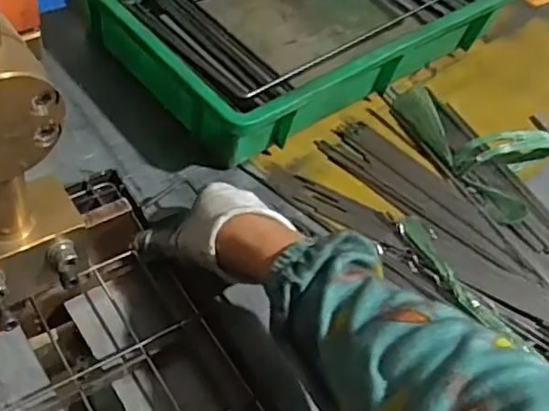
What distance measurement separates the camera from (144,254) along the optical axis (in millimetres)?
490

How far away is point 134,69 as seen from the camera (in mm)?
617

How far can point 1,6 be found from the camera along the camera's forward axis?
12.24 inches

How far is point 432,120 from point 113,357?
392 mm

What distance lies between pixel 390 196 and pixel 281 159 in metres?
0.108

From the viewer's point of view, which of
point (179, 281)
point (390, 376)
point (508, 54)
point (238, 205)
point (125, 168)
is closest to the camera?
point (390, 376)

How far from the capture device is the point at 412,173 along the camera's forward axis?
25.08 inches

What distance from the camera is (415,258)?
1.835 feet

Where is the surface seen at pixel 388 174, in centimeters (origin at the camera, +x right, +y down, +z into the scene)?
(10.7, -2.8, 63.1)

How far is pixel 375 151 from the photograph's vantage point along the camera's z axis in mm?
646

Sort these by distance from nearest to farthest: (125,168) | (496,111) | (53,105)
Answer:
(53,105), (125,168), (496,111)

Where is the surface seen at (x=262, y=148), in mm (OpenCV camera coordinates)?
(-14, -54, 606)

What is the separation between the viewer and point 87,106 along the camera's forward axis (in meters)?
0.607

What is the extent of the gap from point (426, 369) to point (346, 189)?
0.976 feet

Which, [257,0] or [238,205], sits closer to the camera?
[238,205]

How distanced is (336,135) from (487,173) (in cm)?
14.9

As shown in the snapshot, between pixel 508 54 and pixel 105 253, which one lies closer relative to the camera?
pixel 105 253

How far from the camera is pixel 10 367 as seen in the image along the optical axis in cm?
42.8

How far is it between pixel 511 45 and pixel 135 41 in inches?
18.26

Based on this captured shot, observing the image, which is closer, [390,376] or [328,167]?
[390,376]

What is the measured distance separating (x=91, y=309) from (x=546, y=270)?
39.9 centimetres

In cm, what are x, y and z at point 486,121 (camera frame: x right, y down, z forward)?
(21.7, -8.6, 70.4)

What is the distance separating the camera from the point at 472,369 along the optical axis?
31.3cm
